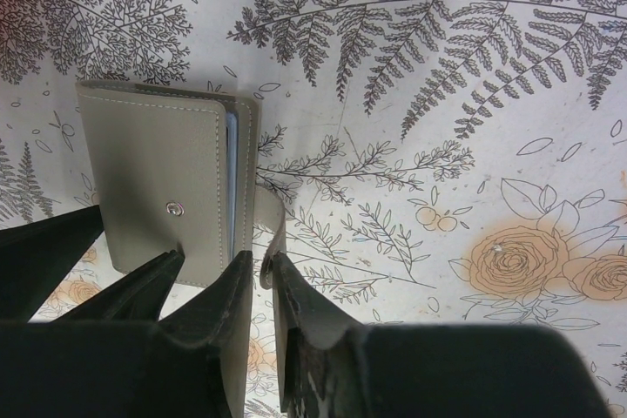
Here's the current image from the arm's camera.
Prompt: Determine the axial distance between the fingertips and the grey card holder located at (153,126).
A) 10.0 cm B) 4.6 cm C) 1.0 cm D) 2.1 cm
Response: B

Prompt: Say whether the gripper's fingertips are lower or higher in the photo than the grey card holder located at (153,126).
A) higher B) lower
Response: B

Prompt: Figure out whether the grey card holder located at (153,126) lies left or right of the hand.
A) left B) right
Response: A

